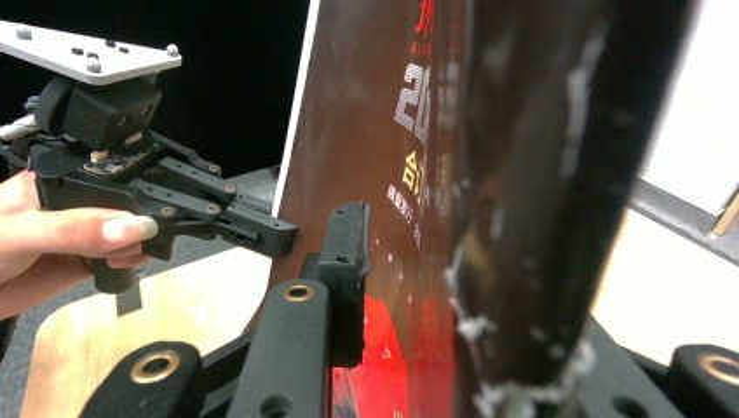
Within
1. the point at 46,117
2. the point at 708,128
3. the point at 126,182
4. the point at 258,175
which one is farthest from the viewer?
the point at 258,175

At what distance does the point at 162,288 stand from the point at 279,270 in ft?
0.641

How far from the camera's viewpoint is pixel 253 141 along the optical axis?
53.28 inches

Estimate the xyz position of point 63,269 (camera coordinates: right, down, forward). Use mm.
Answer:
(-192, 37, 237)

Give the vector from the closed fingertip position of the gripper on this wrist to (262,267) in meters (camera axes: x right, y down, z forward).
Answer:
(-0.115, 0.050, 0.269)

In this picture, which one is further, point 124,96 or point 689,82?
point 689,82

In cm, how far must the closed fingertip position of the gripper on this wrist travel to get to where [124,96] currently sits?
16.6

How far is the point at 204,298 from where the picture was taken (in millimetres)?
350

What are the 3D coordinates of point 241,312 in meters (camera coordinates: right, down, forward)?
(-0.113, 0.092, 0.337)

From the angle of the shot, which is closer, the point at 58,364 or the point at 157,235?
the point at 157,235

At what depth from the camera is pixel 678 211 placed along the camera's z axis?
51.09 inches

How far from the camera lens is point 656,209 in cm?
134.9

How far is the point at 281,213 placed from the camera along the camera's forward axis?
0.230 meters

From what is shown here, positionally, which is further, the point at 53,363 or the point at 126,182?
the point at 53,363

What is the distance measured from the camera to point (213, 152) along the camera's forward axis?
1.292m

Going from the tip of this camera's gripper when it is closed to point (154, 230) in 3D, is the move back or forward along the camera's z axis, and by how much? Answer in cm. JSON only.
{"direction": "forward", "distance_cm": 8.0}

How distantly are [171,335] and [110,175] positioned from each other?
0.180 m

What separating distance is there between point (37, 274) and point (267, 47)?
110.0 centimetres

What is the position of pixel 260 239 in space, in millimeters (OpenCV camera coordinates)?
(-61, 17, 216)

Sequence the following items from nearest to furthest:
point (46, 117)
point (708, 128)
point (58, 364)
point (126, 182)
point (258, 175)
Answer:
1. point (46, 117)
2. point (126, 182)
3. point (58, 364)
4. point (708, 128)
5. point (258, 175)

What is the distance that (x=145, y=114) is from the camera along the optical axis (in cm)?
20.9

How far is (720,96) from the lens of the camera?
1.115 m

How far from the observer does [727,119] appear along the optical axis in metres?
1.117

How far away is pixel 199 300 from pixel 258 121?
1065 millimetres

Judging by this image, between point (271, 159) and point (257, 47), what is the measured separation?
41.4 centimetres

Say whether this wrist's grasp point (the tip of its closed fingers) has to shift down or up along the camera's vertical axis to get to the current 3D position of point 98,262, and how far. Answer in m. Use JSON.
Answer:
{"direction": "down", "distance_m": 0.025}

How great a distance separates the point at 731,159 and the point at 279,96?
1.429 metres
